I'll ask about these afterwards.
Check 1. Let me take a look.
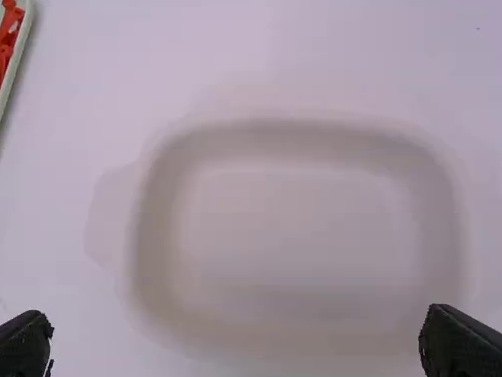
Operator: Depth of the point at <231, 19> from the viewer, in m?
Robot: Looks like 0.313 metres.
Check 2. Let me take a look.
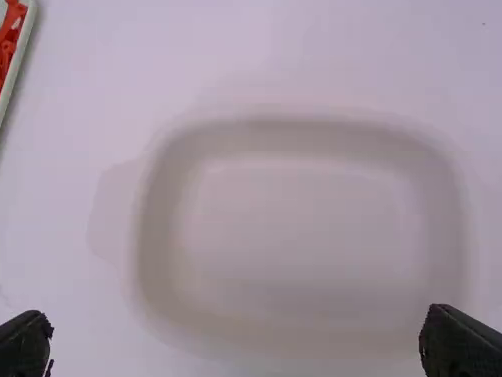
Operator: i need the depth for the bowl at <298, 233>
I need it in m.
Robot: The depth is 0.256 metres.
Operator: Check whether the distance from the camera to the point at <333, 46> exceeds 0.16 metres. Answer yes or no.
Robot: Yes.
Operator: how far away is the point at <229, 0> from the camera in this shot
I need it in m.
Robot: The depth is 0.317 metres.
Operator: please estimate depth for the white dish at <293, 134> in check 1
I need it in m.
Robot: It's roughly 0.253 metres from the lens.
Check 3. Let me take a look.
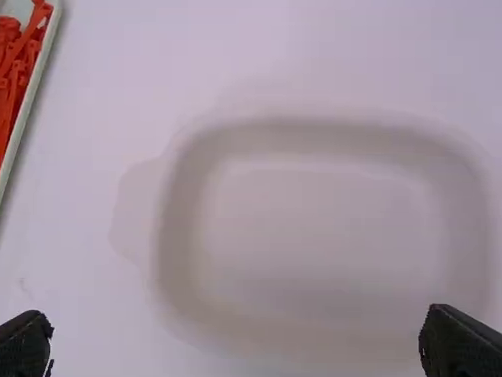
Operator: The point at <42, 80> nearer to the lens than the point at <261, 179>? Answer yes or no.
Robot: No.
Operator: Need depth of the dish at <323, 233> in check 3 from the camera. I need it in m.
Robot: Around 0.252 metres.
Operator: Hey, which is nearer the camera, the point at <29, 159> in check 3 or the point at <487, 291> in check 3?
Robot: It's the point at <487, 291> in check 3.
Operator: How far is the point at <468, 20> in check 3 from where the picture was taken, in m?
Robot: Close to 0.289 metres.
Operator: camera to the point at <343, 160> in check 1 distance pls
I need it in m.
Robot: The depth is 0.264 metres.
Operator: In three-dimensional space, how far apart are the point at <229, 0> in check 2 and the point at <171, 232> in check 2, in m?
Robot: Estimated: 0.195 metres.
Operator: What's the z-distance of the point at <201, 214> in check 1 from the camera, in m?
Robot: Approximately 0.264 metres.
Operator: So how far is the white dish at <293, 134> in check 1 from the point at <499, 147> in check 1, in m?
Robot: Best guess: 0.140 metres.
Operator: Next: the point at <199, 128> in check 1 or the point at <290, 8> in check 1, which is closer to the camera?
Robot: Closer: the point at <199, 128> in check 1
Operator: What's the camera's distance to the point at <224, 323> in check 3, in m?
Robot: Depth: 0.240 metres.
